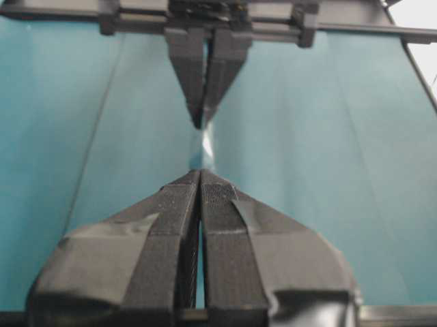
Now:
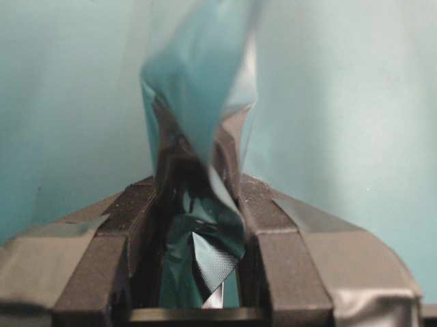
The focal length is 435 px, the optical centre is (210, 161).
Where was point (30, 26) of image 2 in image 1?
[130, 171]
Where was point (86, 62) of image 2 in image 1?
[153, 186]
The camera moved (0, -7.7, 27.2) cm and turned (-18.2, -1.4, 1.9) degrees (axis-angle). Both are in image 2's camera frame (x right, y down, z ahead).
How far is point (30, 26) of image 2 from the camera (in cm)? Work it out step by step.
Match in image 1: (130, 171)
Lens distortion: small
Without the rotation = (130, 171) rotated by (18.2, 1.4, -1.9) degrees = (136, 32)
Disparity in x = 136 - 30 = 106 px
Pixels from centre = 136 - 210 = -74 px
Depth = (focal length * move right - pixels from centre * move ahead) / disparity = (435 * 0 - (-74) * 27.2) / 106 = (0 - (-2012.8)) / 106 = 2012.8 / 106 = 19.0 cm
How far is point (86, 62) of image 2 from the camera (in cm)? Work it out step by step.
Match in image 1: (153, 186)
Lens distortion: small
Without the rotation = (153, 186) rotated by (18.2, 1.4, -1.9) degrees = (161, 47)
Disparity in x = 161 - 86 = 75 px
Pixels from centre = 161 - 210 = -49 px
Depth = (focal length * move right - pixels from centre * move ahead) / disparity = (435 * 0 - (-49) * 27.2) / 75 = (0 - (-1332.8)) / 75 = 1332.8 / 75 = 17.8 cm
